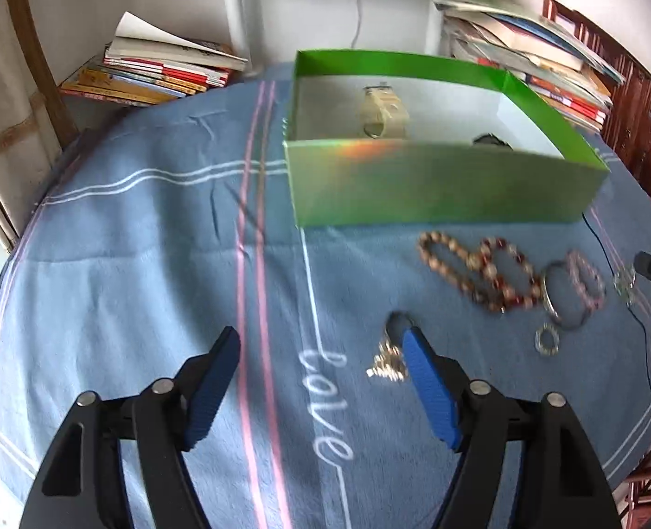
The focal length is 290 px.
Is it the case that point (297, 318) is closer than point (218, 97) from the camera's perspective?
Yes

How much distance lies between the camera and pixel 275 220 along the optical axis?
21.0 cm

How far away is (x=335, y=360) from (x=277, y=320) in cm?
4.2

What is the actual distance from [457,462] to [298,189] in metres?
0.187

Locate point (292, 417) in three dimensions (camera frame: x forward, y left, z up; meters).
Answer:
(0.136, 0.017, -0.082)

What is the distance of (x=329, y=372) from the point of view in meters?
0.150

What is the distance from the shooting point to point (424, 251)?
18.5cm

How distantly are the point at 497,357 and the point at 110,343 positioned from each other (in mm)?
260

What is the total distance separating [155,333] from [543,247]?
30.5 cm

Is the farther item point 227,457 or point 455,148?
point 455,148

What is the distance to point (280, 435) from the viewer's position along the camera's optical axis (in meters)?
0.130

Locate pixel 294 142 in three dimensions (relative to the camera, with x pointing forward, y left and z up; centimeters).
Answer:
(14.3, 1.6, 6.5)

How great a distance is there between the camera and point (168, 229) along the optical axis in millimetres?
205

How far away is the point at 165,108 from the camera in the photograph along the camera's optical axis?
332 mm

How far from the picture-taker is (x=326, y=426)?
133 mm

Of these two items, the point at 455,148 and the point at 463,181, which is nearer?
the point at 455,148

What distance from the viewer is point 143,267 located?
18.8 cm

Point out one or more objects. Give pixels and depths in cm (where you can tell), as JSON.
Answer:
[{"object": "red bead bracelet", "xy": [505, 277]}, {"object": "metal bangle", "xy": [557, 295]}, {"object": "green box", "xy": [436, 189], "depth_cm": 17.2}, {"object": "black watch", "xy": [489, 139], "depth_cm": 22.1}, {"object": "cream watch", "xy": [380, 110], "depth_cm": 20.3}, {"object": "brown bead bracelet", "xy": [448, 258]}]
